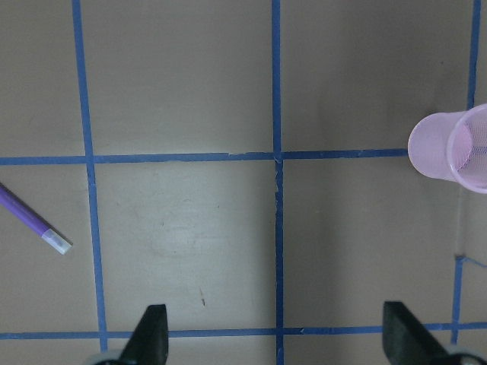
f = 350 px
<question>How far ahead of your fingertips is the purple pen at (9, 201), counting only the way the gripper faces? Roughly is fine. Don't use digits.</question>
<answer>twenty-nine centimetres</answer>
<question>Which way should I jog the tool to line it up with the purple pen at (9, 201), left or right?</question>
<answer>left</answer>
